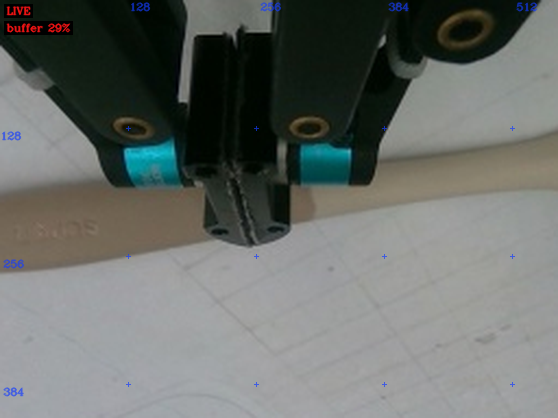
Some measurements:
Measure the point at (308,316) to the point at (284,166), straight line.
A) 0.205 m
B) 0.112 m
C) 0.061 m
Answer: B)
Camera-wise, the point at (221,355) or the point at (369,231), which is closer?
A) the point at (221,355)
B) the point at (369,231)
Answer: B)
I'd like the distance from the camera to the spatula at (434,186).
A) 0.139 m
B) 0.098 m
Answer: A)
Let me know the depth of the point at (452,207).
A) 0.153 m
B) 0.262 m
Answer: A)
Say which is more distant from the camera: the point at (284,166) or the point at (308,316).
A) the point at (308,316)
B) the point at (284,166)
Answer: A)
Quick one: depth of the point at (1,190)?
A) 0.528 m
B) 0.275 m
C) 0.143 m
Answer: C)
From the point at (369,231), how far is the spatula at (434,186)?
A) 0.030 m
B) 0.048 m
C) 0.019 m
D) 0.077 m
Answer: A)
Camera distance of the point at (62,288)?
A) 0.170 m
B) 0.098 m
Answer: A)
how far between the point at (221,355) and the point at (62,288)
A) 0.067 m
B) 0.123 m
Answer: A)
